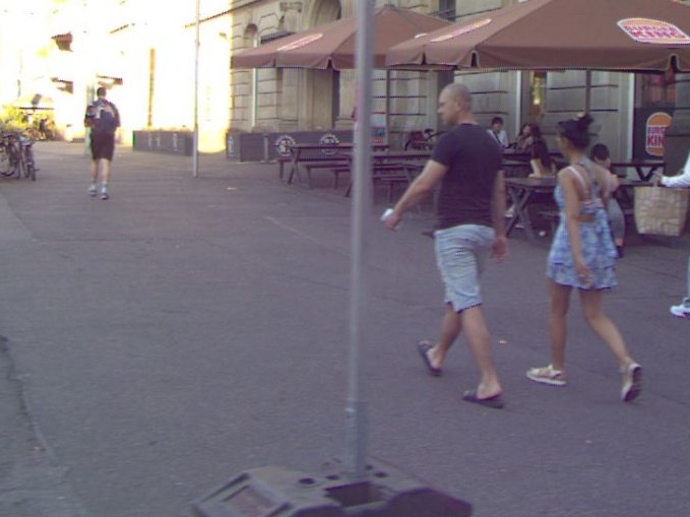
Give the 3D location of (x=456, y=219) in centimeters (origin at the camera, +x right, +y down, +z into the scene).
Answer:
(61, -21, 562)

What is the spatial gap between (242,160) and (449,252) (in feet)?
57.2

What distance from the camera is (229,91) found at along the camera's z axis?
131ft

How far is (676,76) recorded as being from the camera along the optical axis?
17.6 meters

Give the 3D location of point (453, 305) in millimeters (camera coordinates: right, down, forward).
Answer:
(620, 253, 5884)

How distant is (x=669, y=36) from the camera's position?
12325 millimetres

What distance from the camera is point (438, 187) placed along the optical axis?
572 centimetres

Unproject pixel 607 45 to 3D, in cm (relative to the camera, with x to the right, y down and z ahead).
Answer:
(319, -251, 1214)

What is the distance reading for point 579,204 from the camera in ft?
19.0

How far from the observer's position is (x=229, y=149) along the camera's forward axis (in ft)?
87.5

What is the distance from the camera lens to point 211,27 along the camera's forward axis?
4210cm

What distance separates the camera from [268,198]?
15.4 meters

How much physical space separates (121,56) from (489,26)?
3764 centimetres

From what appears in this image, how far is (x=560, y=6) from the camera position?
1299 cm
